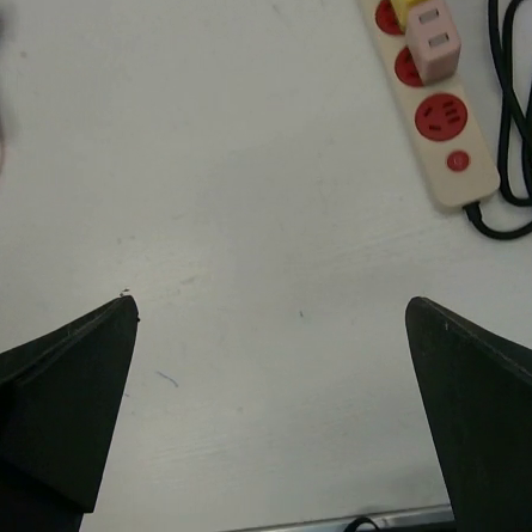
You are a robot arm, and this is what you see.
[request] If the image centre were the origin and the x-axis pointed left, would the beige power strip at (445, 132)'s x value be positive or negative?
[reply] negative
[request] Panning which way, left or right, would be sensible if you want the beige power strip at (445, 132) centred in the shot?
[reply] right
